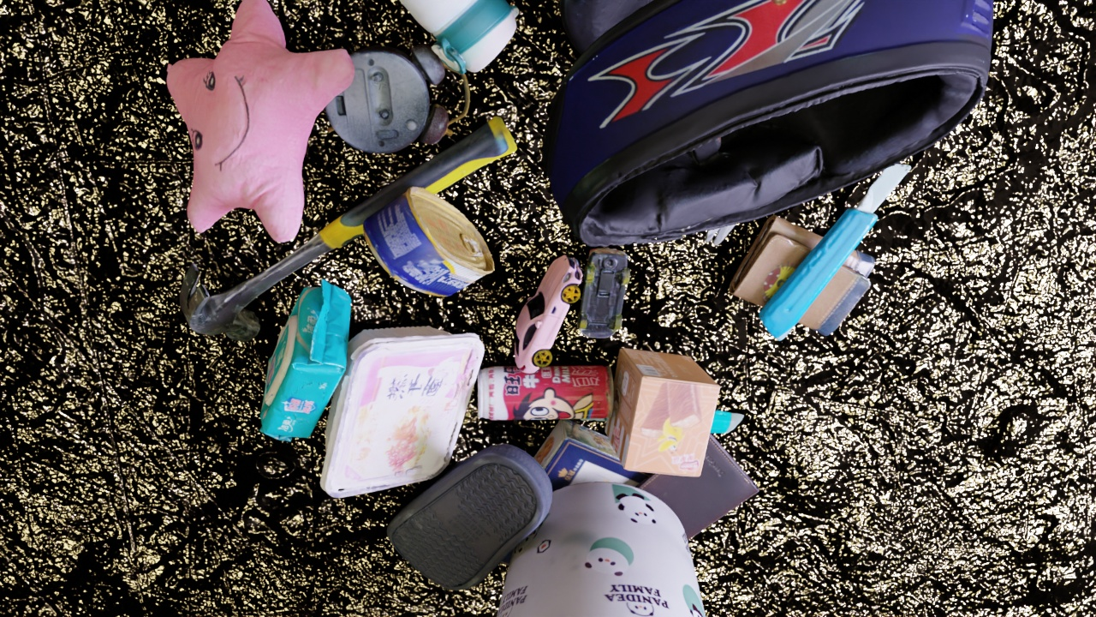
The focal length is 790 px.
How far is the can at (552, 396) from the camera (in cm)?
78.4
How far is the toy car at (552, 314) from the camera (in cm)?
74.4
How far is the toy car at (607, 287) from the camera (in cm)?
75.0
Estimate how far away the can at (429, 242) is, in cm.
66.5
